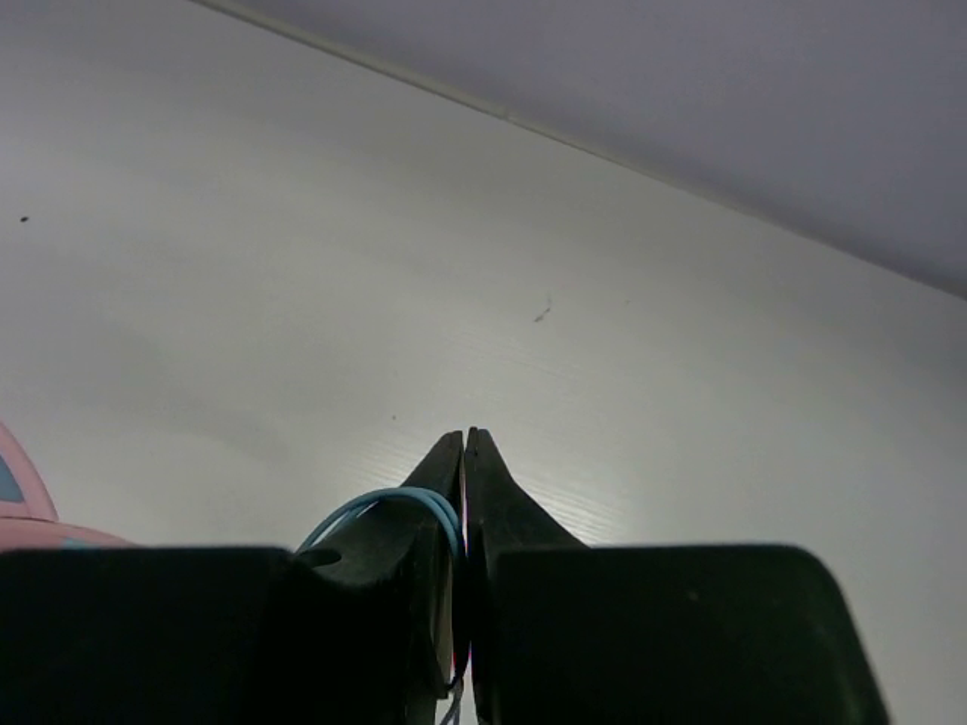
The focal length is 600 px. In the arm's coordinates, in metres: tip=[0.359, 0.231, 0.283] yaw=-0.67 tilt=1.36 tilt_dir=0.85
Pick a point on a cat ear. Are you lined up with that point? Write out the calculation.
Cat ear: at (24, 499)
Going straight down, the gripper lands at: (388, 581)
Offset right in the picture ≈ -0.121 m
Offset up in the picture ≈ -0.005 m (measured parallel to the ground, though from here the point appears above the landing spot)
Picture right, in the arm's axes = (cos(yaw), sin(yaw)) = (cos(-0.67), sin(-0.67)) = (0.784, -0.621)
Picture up, in the arm's axes = (-sin(yaw), cos(yaw)) = (0.621, 0.784)
Move = offset right × picture right + offset up × picture up = -0.121 × (0.784, -0.621) + (-0.005) × (0.621, 0.784) = (-0.098, 0.071) m
Goal = tip + move = (0.359, 0.231) + (-0.098, 0.071) = (0.261, 0.302) m
Distance to move = √((-0.098)² + 0.071²) = 0.121 m
Lined up (within 0.02 m)? 0.121 ≥ 0.02, so no
